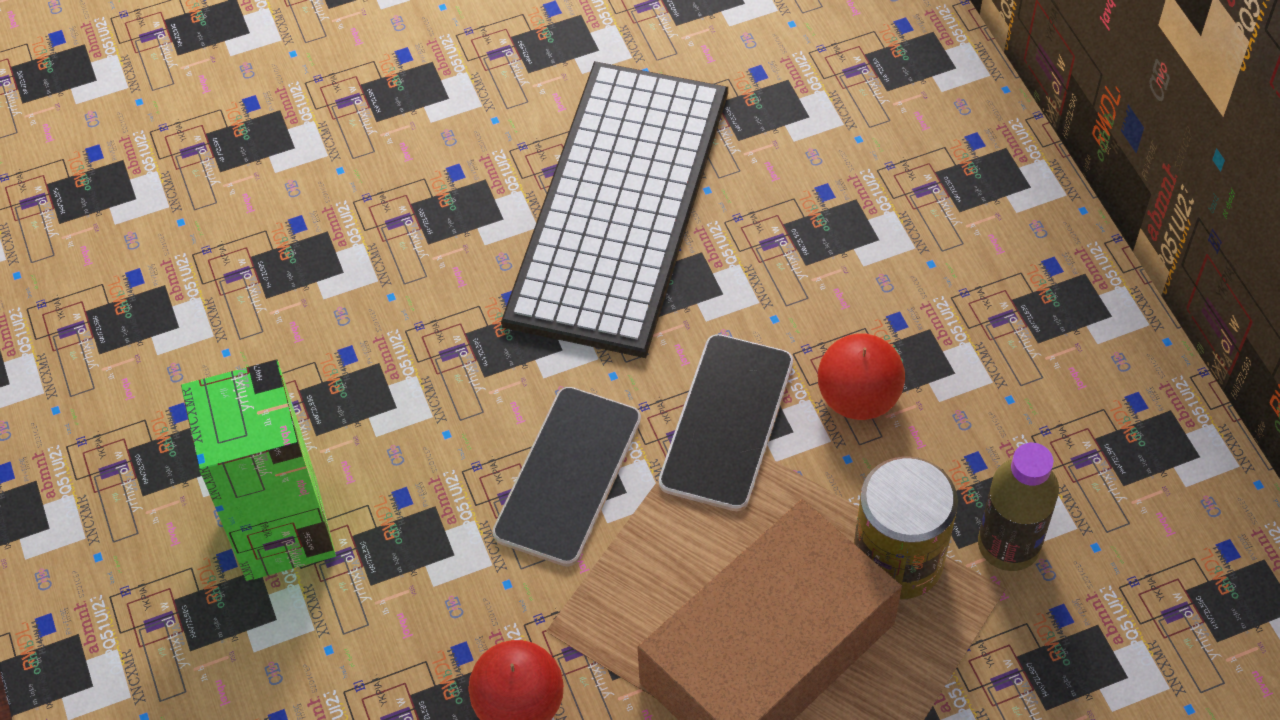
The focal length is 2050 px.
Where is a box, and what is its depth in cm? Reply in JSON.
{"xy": [771, 626], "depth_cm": 155.6}
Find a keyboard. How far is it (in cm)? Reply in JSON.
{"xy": [616, 210], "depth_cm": 183.4}
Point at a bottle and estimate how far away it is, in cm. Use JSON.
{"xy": [1019, 509], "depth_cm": 157.3}
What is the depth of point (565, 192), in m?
1.85
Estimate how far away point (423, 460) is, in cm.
172.3
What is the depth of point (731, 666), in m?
1.54
